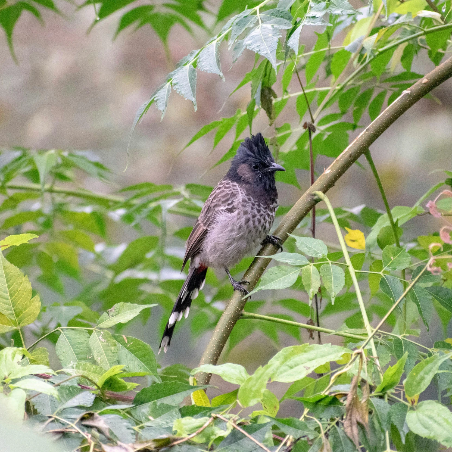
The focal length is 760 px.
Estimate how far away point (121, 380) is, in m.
0.648
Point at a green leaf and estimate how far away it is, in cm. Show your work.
Position in the image: (302, 360)
Edges: (266, 366), (349, 349)
Size in pixels = √((349 - 266)² + (366 - 349)²) = 85 px
True size ≈ 6.8 cm
Distance = focal length × true size / size in pixels = 760 × 6.8 / 85 = 60.8 cm
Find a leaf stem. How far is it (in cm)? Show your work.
Position in the image: (349, 269)
Edges: (321, 192), (376, 355)
Size in pixels = √((376 - 321)² + (355 - 192)²) = 172 px
True size ≈ 15.8 cm
Distance = focal length × true size / size in pixels = 760 × 15.8 / 172 = 69.8 cm
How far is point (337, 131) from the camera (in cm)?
101.2
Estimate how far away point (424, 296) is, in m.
0.724
